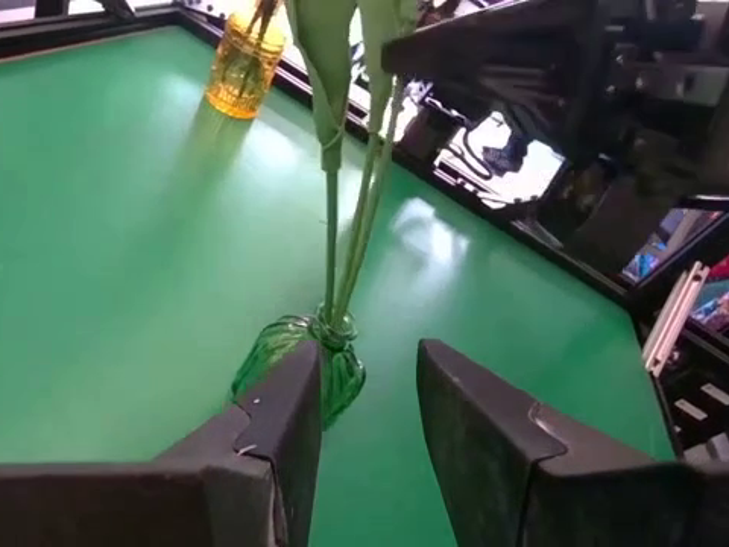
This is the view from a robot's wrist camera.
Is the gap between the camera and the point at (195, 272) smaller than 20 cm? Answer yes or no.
No.
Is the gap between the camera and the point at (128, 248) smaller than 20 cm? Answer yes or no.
No.
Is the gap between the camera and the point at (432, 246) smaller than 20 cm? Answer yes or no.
No.
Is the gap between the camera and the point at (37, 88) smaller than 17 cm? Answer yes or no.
No.
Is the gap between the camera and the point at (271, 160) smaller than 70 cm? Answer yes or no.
Yes.
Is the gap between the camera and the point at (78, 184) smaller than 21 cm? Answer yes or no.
No.
